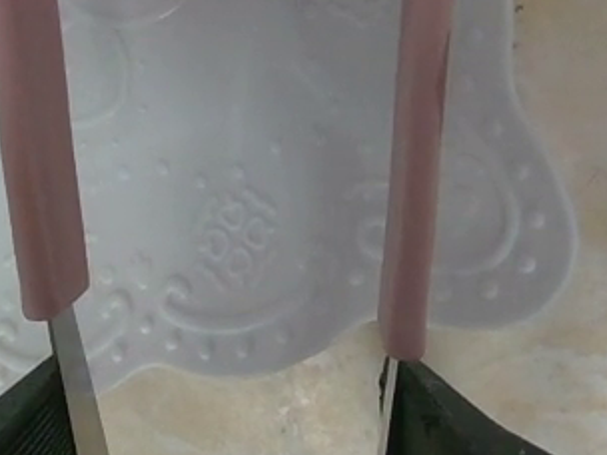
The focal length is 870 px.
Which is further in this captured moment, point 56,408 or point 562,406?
point 562,406

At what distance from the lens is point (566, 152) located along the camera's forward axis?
0.563ft

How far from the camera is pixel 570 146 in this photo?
0.562ft

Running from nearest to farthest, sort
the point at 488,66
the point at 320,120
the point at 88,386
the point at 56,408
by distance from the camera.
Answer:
1. the point at 56,408
2. the point at 488,66
3. the point at 320,120
4. the point at 88,386

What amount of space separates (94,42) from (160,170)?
0.032 meters

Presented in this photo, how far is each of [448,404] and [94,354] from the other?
113 mm

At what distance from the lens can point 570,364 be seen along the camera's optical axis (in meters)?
0.181

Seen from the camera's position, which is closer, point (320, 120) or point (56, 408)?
point (56, 408)

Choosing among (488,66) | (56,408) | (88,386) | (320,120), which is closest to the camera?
(56,408)

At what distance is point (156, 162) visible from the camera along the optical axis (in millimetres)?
195

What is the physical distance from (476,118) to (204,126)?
0.060 meters

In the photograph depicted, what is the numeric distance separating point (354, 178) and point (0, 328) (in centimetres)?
10.3

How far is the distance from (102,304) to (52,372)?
2.96 inches

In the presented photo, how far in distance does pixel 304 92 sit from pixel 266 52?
0.038 feet

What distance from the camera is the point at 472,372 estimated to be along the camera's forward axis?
189 mm

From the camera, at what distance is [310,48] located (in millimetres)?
176

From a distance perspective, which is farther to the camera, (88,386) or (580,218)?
(88,386)

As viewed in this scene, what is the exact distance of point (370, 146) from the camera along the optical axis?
17.6 centimetres

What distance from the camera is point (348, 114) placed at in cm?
17.7

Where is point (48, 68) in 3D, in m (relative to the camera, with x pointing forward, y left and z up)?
(0.121, 0.036, 0.023)

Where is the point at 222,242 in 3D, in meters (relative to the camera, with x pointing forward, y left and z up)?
(0.192, 0.018, -0.003)

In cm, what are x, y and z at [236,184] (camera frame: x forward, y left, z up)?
(18.9, 1.5, 0.9)

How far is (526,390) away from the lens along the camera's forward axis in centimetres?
18.6
